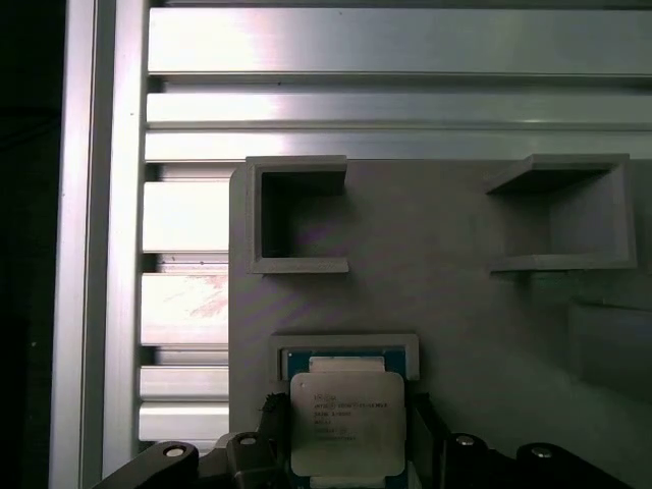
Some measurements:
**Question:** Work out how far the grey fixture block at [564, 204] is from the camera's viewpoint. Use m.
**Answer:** ~0.157 metres.

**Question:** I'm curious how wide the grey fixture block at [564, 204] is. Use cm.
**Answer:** ~4.6 centimetres.

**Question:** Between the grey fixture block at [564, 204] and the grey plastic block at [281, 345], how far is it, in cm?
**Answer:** ~12.3 centimetres.

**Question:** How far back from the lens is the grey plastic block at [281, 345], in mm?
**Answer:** ~153 millimetres.

